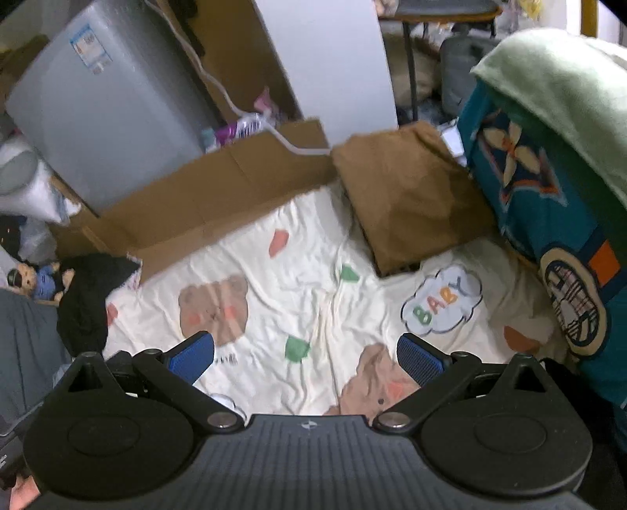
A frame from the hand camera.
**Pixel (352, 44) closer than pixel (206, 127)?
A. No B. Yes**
B

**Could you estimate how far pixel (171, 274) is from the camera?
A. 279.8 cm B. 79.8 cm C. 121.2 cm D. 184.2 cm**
B

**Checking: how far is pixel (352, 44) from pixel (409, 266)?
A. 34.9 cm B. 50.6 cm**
B

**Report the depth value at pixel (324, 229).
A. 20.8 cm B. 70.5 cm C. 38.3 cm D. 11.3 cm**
B

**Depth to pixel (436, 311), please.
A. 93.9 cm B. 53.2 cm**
B

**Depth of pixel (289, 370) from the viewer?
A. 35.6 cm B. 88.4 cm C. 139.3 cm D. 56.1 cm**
D

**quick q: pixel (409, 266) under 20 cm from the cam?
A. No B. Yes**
A

